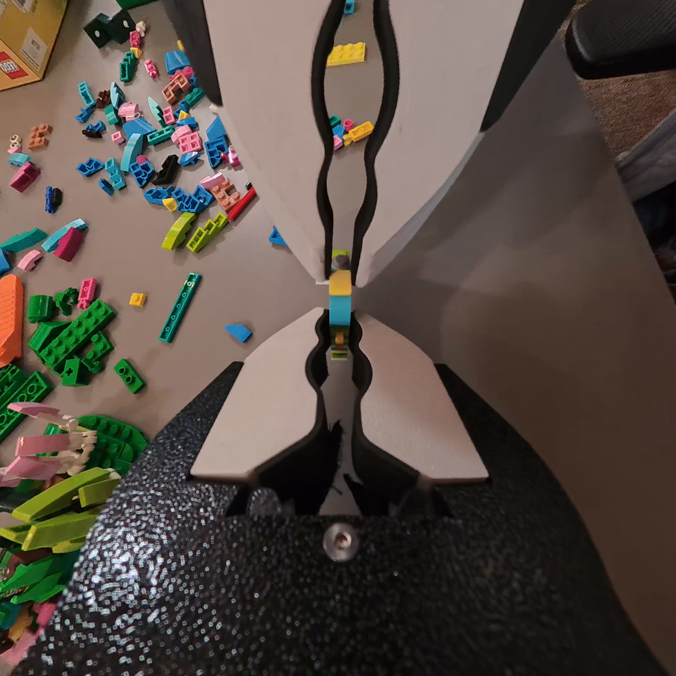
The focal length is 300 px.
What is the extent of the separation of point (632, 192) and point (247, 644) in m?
0.287

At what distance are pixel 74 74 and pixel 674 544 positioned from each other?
548 mm

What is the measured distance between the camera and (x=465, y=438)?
72 mm

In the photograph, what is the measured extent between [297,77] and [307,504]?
6.36 inches

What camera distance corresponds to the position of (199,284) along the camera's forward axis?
195 millimetres

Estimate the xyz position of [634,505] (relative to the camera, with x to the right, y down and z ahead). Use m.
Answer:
(0.125, 0.071, 0.126)

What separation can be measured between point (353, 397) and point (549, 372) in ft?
0.319

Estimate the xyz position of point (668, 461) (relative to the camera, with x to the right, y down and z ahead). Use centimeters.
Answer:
(14.2, 5.3, 12.9)

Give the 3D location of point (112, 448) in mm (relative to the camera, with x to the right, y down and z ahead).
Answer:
(-123, 60, 162)

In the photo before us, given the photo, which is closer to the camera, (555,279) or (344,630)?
(344,630)

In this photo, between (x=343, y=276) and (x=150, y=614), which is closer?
(x=150, y=614)

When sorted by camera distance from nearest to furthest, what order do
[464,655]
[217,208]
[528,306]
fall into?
[464,655] < [528,306] < [217,208]

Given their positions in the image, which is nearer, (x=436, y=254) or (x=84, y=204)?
(x=436, y=254)

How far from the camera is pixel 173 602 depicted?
4.3 cm

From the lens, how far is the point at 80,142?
25.6cm

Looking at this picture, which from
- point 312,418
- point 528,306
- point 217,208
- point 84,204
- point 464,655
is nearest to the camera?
point 464,655

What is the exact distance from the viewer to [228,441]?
0.070 meters

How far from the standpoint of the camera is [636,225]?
0.524ft

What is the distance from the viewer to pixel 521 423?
0.142 meters

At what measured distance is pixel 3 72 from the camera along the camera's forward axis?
28.4 centimetres

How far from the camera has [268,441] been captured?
0.071 meters

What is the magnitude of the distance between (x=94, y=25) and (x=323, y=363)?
42.2cm

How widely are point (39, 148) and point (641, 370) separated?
1.526 feet
